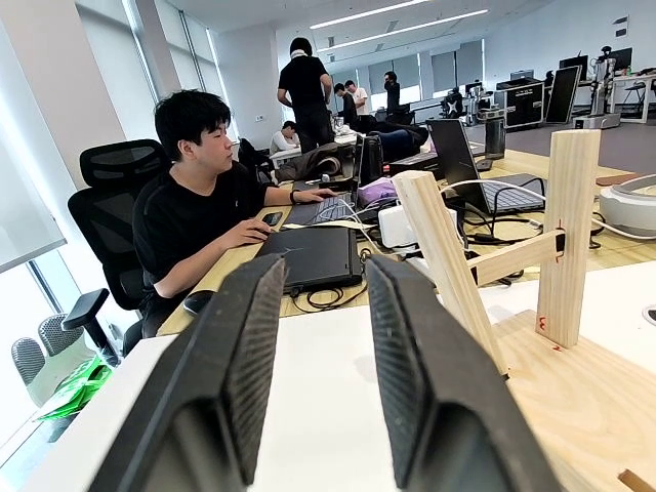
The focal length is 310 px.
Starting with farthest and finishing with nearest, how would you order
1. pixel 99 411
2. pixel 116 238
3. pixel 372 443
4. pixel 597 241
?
pixel 116 238
pixel 597 241
pixel 99 411
pixel 372 443

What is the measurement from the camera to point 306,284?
1.927 feet

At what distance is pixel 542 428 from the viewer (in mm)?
248

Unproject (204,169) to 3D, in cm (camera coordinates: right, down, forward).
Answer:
(-38.8, -27.0, 99.7)

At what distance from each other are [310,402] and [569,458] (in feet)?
0.76

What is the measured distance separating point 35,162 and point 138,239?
2.416 feet

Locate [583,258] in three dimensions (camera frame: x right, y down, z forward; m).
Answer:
(0.240, 0.004, 0.289)

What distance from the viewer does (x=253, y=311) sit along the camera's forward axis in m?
0.07

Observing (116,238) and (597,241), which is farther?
(116,238)

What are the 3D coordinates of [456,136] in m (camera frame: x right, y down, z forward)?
(0.322, -0.289, 0.767)

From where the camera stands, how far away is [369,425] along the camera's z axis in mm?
308

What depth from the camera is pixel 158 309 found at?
1.01 metres

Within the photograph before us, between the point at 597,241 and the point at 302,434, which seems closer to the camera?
the point at 302,434

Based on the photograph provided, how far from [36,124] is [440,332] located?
65.47 inches

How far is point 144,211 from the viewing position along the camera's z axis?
92.1 centimetres

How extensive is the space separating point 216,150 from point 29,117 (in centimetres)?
83.3

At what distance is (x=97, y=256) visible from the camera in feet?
3.93

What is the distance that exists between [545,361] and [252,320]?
13.51 inches

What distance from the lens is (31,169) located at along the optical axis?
124.1 cm

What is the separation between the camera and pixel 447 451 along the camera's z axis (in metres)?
0.05

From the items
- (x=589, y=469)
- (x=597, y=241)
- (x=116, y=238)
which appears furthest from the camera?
(x=116, y=238)

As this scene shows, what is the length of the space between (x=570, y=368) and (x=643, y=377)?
54 millimetres

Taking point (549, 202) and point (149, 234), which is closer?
point (549, 202)
